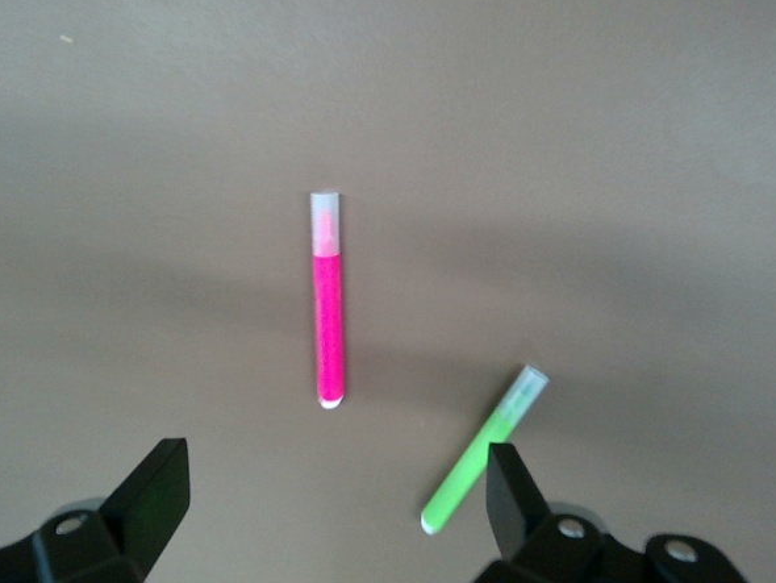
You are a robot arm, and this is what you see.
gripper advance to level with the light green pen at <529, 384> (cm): 13.7
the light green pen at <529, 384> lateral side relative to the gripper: right
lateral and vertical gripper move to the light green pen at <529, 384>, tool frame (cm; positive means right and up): [10.3, -2.6]
